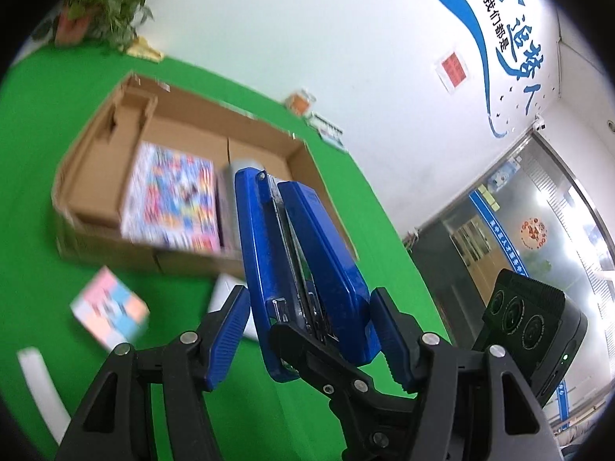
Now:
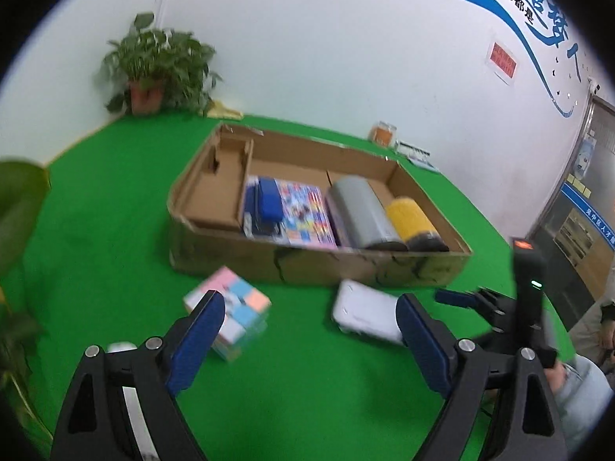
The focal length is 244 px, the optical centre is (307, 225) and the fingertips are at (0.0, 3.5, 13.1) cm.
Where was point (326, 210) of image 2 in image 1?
[215, 192]
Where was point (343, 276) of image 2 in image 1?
[221, 271]
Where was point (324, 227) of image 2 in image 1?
[208, 214]
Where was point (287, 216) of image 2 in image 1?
[173, 197]
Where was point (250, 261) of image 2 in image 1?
[130, 256]
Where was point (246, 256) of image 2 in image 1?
[126, 252]
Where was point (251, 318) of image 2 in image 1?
[131, 327]
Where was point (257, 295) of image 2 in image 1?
[136, 301]
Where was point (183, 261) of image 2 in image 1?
[70, 251]
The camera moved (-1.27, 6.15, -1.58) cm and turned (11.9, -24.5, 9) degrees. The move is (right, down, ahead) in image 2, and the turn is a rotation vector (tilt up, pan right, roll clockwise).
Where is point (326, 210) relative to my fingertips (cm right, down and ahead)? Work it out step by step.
Same point in image 1: (215, 192)
Lens distortion: small
Without the rotation = (215, 192) rotated by (-11.9, 24.5, -9) degrees = (324, 250)
Shift in y = 250 - 210 = 40 px
Pixels from centre = 250 - 225 = 25 px
Depth = (focal length * move down - pixels from centre * move ahead) / shift = (244 * 6.15 - 25 * (-1.58)) / 40 = (1500.6 - (-39.5)) / 40 = 1540.1 / 40 = 38.5 cm
Right of the camera = (x - centre x) * depth / focal length = (326 - 307) * 38.5 / 244 = 3.0 cm
Down from the camera = (y - centre y) * depth / focal length = (210 - 225) * 38.5 / 244 = -2.4 cm
Offset = (right, down, depth) - fingertips = (3.0, -2.4, 38.5) - (0.0, 3.5, 13.1) = (3.0, -5.9, 25.4) cm
Would closing now pinch that exact spot? no
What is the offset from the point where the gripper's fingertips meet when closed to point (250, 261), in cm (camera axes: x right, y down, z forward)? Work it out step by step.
Same point in image 1: (130, 256)
Lens distortion: too large to triangulate
Depth by eye ≈ 25.8 cm
Right of the camera = (x - centre x) * depth / focal length = (250 - 307) * 25.8 / 244 = -6.0 cm
Down from the camera = (y - centre y) * depth / focal length = (261 - 225) * 25.8 / 244 = 3.8 cm
Offset = (right, down, depth) - fingertips = (-6.0, 3.8, 25.8) - (0.0, 3.5, 13.1) = (-6.0, 0.3, 12.7) cm
Would closing now pinch that exact spot? no
